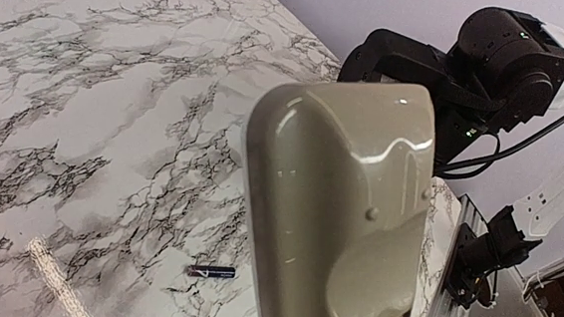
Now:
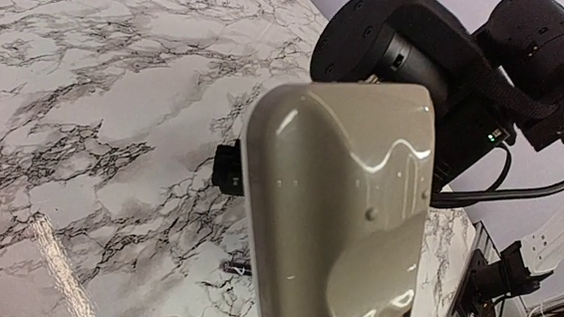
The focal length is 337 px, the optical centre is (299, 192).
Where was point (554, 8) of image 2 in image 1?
moved
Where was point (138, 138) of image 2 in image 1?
[93, 153]
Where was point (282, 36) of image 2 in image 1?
[239, 31]
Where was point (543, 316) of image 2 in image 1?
[541, 284]
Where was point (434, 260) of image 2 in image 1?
hidden
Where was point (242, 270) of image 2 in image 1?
[206, 272]
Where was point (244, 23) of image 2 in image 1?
[198, 23]
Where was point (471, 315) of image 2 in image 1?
[462, 292]
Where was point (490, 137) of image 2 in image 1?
moved
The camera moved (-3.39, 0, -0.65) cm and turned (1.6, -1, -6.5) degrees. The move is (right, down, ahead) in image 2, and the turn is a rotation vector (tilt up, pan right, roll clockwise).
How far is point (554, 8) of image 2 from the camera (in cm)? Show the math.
In image 1: it moved, so can't triangulate
Estimated depth: about 13.5 cm
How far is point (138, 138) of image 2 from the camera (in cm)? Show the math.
In image 1: (93, 153)
Lens distortion: too large to triangulate
Estimated depth: about 29.0 cm
